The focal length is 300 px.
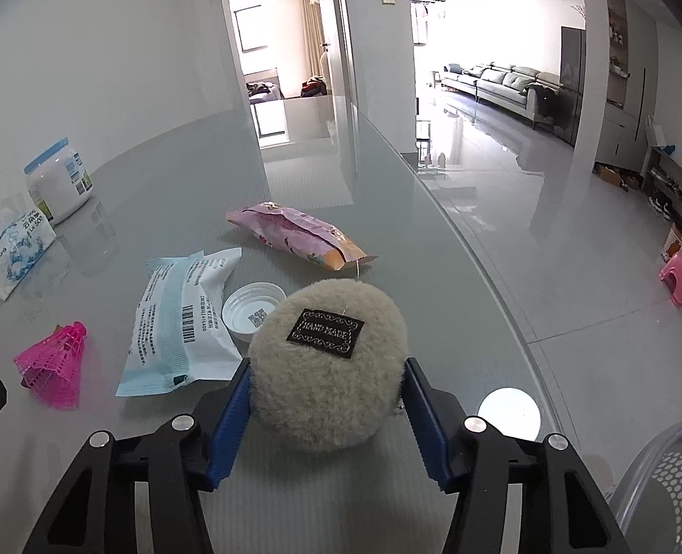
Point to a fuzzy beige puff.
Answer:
[327,369]

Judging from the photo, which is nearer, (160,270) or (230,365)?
(230,365)

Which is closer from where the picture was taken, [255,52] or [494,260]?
[494,260]

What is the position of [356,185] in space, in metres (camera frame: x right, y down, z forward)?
(0.017, -0.096, 0.301)

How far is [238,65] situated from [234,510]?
2.323 metres

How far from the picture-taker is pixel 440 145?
2.503 m

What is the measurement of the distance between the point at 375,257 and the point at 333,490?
5.73 inches

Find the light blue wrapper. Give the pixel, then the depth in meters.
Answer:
(184, 321), 0.134 meters

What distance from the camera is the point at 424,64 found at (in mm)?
4899

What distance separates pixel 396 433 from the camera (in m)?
0.123

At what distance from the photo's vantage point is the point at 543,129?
10.412ft

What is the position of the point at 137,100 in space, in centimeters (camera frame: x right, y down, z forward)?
(-109.3, -100.5, 113.6)

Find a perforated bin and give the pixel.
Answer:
(671, 495)

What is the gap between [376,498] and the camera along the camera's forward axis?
0.101m

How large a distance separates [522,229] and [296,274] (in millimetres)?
1694

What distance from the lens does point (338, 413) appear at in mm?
89

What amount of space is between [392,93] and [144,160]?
5.988 ft

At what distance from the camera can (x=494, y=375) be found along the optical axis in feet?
0.455

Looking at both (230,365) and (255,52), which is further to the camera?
(255,52)

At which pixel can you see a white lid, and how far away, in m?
[250,313], 0.174 m

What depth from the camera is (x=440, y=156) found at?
2.279 m
